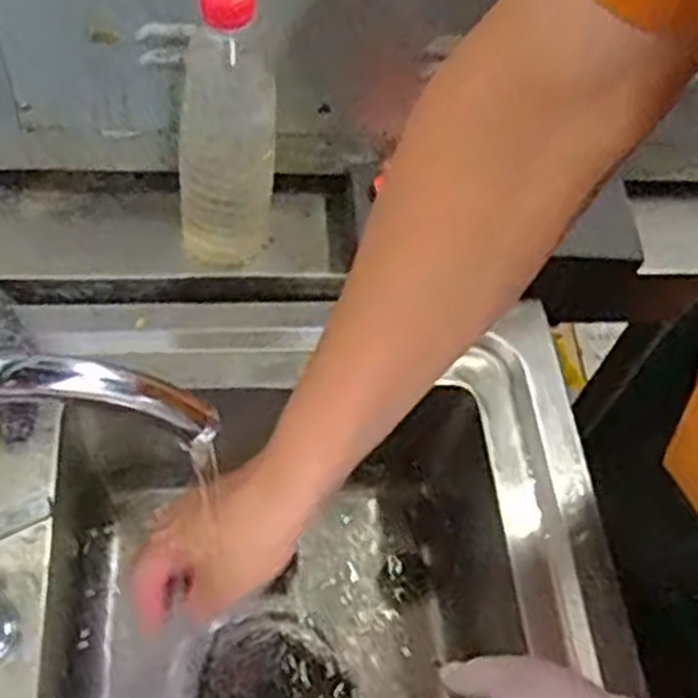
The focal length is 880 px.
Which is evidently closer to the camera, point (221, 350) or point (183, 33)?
point (183, 33)

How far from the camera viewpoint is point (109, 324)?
2.189ft

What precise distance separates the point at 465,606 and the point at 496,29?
49.2cm

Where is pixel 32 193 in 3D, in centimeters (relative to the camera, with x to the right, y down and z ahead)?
(-25.7, -12.6, 71.3)

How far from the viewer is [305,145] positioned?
0.696 meters

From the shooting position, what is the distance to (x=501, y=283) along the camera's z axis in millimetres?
460

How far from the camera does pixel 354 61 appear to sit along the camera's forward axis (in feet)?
2.097

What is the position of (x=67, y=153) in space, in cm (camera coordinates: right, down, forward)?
(-21.9, -15.1, 68.2)

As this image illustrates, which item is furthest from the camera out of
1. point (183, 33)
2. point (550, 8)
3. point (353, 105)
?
point (353, 105)

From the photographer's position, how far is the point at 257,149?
2.004ft

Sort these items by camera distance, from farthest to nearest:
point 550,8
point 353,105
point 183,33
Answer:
point 353,105 → point 183,33 → point 550,8

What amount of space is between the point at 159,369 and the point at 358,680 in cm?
29.6

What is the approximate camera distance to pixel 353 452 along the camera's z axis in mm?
486

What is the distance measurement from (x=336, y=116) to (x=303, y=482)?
320 millimetres

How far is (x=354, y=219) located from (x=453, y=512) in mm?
271

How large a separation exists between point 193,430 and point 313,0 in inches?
14.18

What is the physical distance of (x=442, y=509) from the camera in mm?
781

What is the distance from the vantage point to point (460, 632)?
73.4 centimetres

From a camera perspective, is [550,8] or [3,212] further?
[3,212]

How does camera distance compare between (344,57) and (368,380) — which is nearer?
(368,380)

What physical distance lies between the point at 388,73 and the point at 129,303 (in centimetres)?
26.1

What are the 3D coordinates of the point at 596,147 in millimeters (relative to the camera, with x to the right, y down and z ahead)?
(113, -92, 413)

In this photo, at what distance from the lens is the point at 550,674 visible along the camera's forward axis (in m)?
0.459
